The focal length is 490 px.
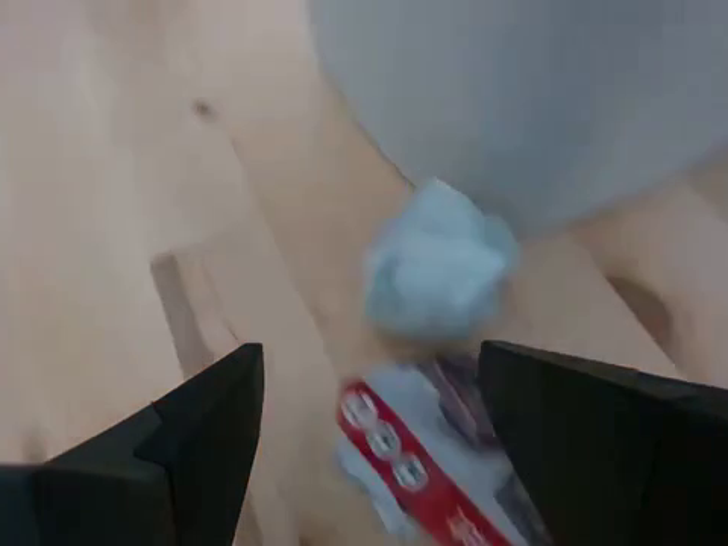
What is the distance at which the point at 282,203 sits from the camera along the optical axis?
0.574 ft

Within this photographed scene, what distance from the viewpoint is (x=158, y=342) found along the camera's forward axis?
15.4 centimetres

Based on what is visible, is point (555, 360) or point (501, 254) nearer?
point (555, 360)

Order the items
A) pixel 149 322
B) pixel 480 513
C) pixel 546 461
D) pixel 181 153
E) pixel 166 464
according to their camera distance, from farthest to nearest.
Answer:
pixel 181 153, pixel 149 322, pixel 480 513, pixel 546 461, pixel 166 464

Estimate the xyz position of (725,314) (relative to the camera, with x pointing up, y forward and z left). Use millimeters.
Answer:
(-12, 151, -105)

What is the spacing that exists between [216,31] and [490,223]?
16.3cm

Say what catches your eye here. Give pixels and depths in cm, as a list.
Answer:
- trash [440,270]: 12.0 cm

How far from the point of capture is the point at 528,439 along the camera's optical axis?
8.9cm

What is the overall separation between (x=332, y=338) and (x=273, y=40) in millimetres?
139

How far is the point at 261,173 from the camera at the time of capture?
0.181 metres

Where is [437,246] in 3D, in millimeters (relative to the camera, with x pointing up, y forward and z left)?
(6, 122, -18)

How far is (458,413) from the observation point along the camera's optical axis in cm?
12.9

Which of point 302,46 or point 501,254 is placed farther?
point 302,46

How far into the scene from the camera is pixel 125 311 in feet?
0.523

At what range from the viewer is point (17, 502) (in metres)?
0.033

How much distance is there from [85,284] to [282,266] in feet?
0.231

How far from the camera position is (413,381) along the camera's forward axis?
0.134 m

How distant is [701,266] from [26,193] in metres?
0.238
